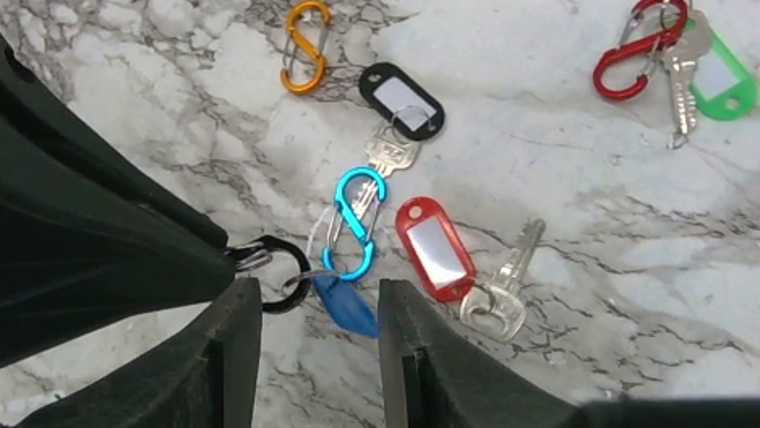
Q1. how far forward along the tool axis is the green tag near <718, 80> relative to the finger tips
No need to be exact.
A1. 12 cm

Q2. Is the tool tip left of the green tag near <718, 80>? True or false?
A2. true

Q3. By how much should the gripper move forward to bring its tips level with the blue tag near <349, 303>? No need to be exact.
A3. 6 cm

